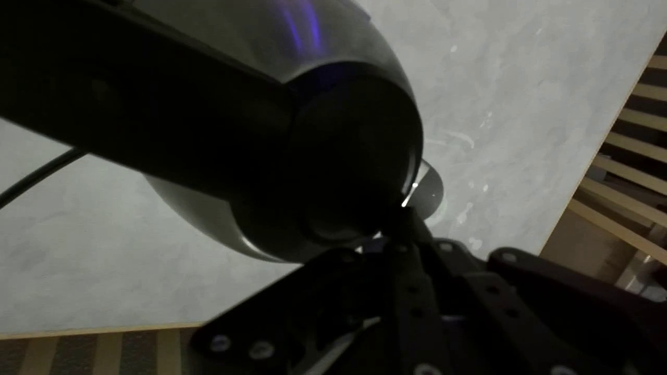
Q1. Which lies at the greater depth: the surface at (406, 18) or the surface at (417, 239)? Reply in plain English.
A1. I'd go with the surface at (406, 18).

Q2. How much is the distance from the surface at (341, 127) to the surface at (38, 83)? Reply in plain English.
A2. Close to 3.4 inches.

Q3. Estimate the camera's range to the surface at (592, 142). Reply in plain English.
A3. Roughly 23.9 inches from the viewpoint.

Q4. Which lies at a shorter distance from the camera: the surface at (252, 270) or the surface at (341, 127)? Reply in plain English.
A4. Going with the surface at (341, 127).

